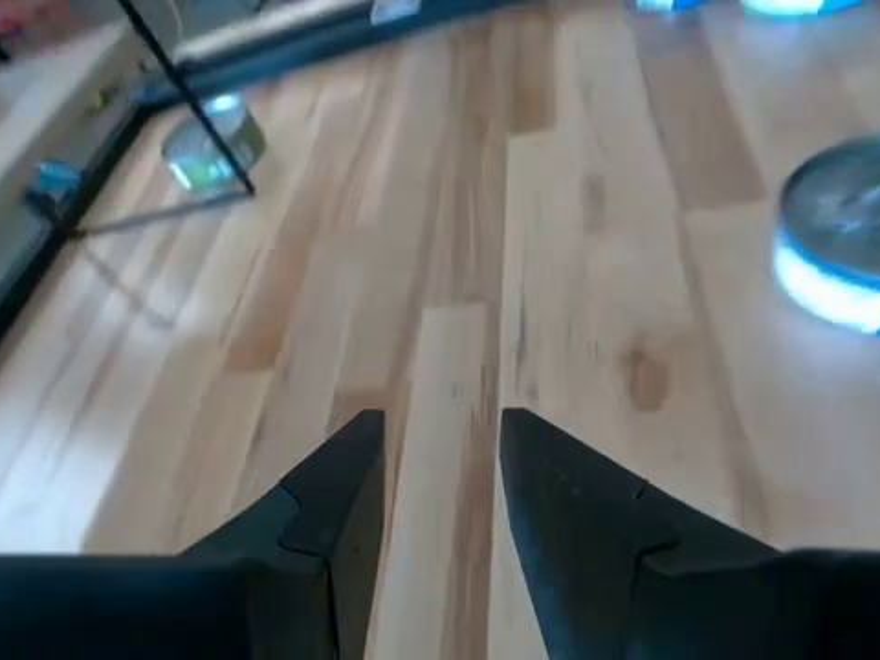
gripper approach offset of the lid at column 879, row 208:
137mm.
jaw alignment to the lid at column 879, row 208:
Right by 178mm / up by 24mm.
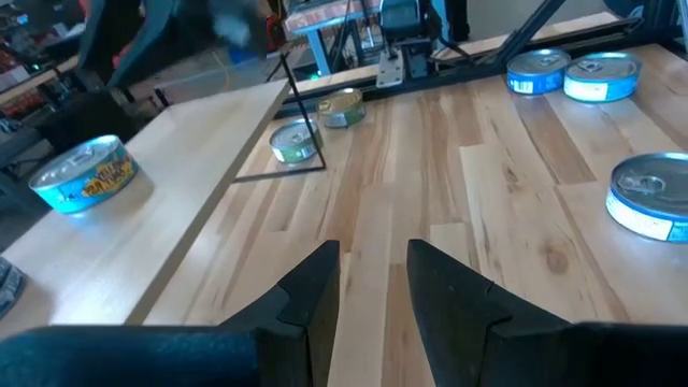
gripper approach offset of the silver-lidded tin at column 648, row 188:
192mm.
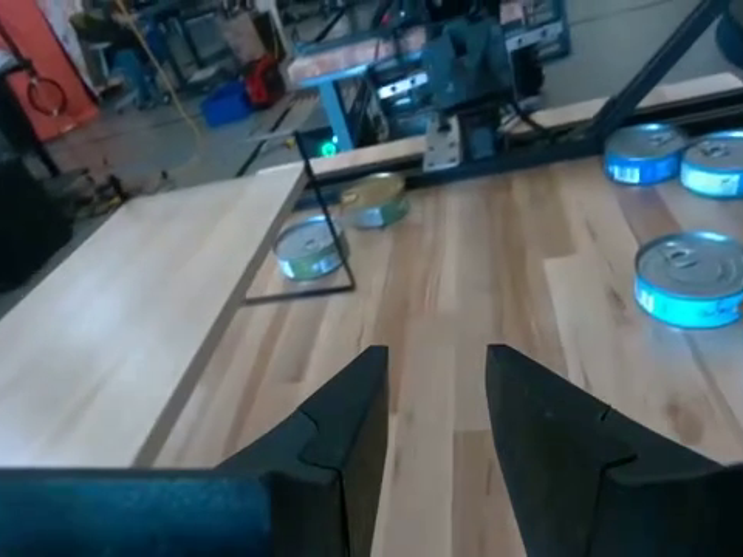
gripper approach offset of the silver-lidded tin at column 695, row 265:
275mm.
